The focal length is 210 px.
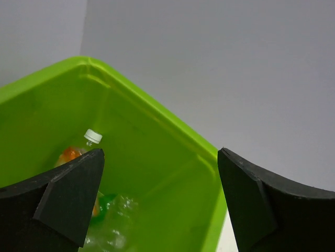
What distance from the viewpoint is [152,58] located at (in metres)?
0.52

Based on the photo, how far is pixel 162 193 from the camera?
39.5 cm

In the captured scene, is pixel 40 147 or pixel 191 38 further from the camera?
pixel 191 38

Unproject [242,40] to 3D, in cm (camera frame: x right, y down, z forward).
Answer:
(15.1, -18.3, 42.1)

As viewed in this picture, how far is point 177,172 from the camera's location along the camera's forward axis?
1.177ft

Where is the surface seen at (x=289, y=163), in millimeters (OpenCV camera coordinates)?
(360, 103, 608)

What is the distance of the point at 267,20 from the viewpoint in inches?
15.07

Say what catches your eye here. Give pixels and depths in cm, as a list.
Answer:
- green bottle [107,201]: 42.6 cm
- bin [157,158]: 36.1 cm
- orange bottle [71,153]: 37.1 cm

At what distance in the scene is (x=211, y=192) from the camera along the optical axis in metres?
0.30

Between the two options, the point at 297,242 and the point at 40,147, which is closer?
the point at 297,242

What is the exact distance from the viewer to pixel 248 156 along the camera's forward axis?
25.28 inches

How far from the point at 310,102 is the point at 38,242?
543 millimetres

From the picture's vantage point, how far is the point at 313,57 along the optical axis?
399mm

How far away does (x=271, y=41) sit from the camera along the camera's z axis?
40.4 centimetres

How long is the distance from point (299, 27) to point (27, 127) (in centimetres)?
47.6

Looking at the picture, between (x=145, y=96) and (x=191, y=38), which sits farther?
(x=191, y=38)

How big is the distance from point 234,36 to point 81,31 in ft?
1.24

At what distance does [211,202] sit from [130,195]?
22.5 cm
